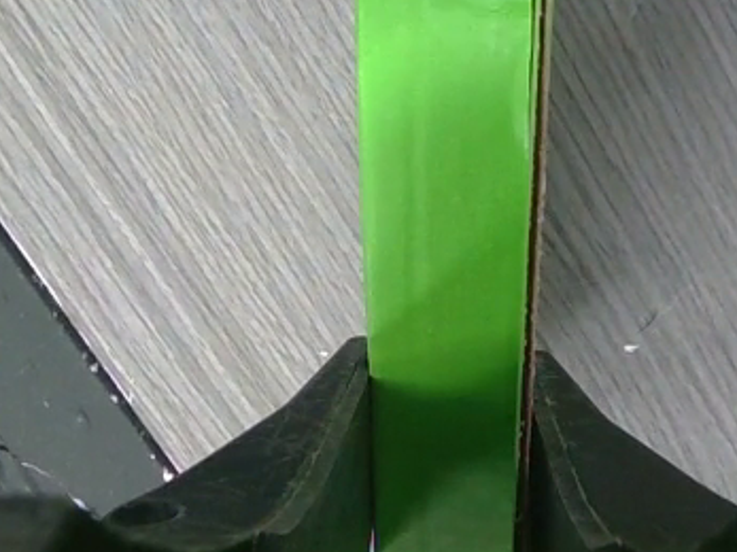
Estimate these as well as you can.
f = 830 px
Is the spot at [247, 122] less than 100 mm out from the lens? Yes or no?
no
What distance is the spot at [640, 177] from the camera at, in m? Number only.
0.184
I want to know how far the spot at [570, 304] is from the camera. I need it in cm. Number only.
19.8
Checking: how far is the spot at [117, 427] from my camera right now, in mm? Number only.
240
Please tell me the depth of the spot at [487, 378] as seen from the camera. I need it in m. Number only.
0.115
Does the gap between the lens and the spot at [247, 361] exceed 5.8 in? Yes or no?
yes
